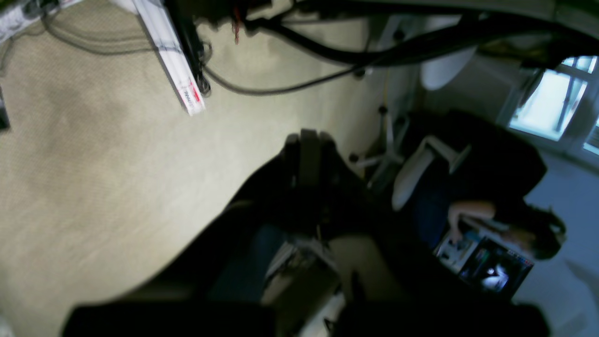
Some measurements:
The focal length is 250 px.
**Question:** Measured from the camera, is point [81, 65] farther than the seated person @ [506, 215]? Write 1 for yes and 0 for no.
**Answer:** 0

